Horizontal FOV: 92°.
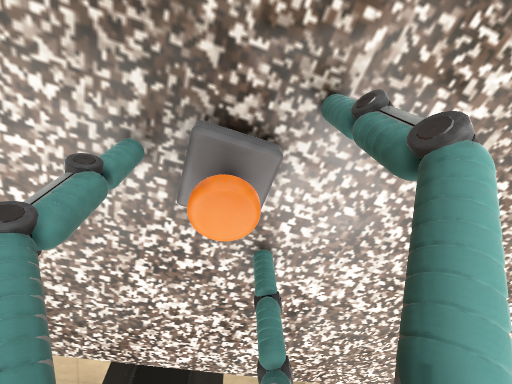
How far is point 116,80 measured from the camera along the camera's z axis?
0.433 feet

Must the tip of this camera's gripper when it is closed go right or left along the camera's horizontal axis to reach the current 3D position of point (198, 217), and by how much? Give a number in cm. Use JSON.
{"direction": "left", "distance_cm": 1.9}

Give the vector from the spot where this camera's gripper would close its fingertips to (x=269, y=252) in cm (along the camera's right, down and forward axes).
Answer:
(1.9, 5.6, 3.1)

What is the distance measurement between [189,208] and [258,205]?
3.2 cm

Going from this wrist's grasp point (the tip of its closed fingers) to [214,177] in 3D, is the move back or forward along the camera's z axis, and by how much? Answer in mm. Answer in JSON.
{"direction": "back", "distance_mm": 52}

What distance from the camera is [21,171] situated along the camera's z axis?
0.156m

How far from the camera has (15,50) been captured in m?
0.123

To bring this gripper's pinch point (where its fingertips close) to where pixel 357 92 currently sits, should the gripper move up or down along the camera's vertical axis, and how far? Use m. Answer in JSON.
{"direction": "up", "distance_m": 0.049}

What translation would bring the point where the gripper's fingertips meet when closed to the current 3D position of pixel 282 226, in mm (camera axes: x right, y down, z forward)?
(29, 34, 23)

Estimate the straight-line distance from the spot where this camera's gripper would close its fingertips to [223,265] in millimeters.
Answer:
84

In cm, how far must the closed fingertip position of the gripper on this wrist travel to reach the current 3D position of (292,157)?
3.6

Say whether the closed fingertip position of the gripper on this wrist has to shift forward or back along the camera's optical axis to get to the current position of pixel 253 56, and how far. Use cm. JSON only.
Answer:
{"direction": "back", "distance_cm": 3.8}

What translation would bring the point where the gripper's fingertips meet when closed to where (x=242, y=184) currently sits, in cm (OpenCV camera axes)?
(0.2, 0.4, -5.3)

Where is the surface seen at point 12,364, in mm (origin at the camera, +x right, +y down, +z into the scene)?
(-49, 35, 50)

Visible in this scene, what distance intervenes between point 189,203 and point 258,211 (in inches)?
1.29

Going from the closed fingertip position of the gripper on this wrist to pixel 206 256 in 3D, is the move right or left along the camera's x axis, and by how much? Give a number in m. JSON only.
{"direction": "left", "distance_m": 0.032}

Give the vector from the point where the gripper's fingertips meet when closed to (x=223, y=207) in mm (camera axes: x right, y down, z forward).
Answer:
(-7, 15, -52)

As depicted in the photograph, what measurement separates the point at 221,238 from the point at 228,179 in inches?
1.27

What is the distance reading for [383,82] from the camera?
0.454ft

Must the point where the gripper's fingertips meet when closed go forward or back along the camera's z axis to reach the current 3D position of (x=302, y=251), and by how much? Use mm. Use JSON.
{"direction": "forward", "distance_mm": 38}
